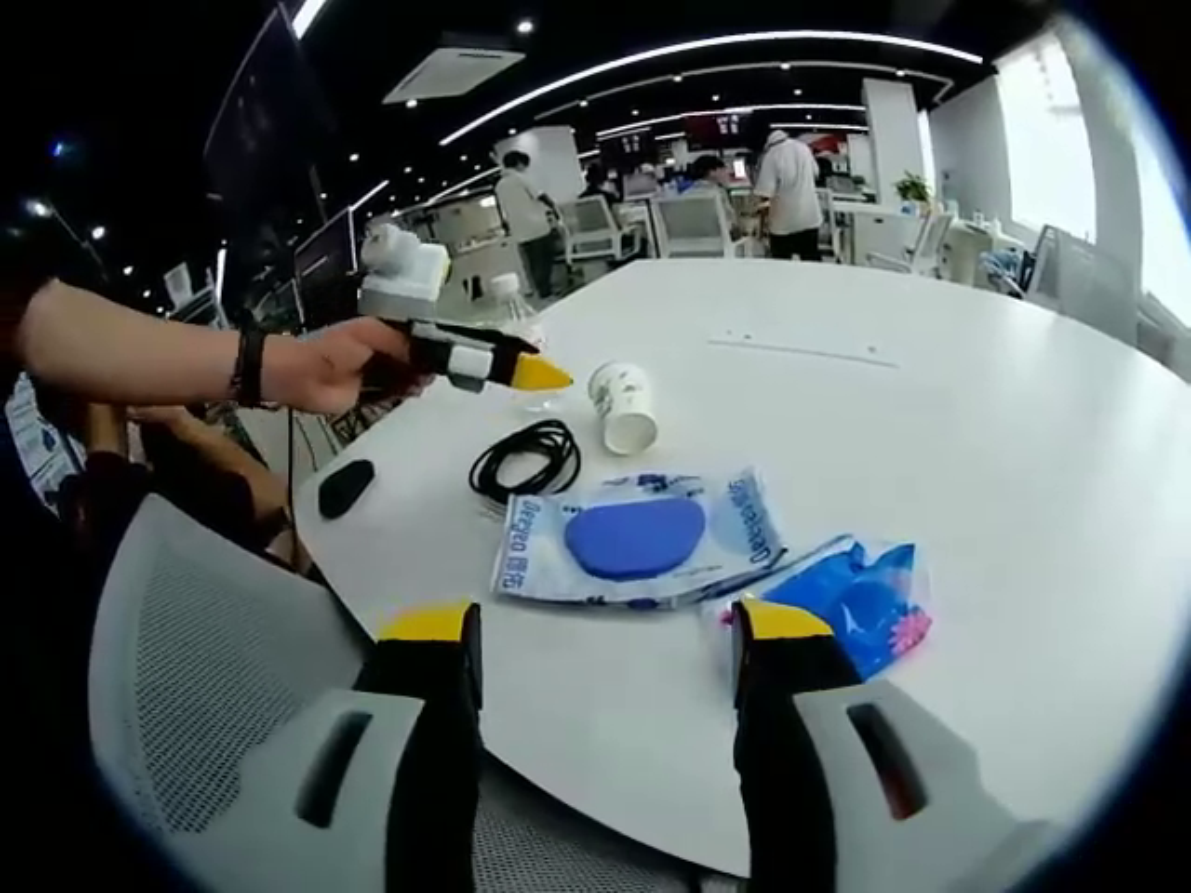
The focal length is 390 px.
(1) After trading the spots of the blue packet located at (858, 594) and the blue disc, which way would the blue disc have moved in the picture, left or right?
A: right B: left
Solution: A
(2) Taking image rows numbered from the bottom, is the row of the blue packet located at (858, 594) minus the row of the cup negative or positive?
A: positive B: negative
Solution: B
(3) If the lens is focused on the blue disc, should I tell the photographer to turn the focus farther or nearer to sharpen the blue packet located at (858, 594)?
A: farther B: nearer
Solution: B
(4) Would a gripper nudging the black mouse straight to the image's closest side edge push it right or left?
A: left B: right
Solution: A
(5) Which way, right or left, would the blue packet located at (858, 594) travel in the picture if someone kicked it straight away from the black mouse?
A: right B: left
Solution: A
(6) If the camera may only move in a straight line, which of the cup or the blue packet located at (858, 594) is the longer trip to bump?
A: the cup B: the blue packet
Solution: A
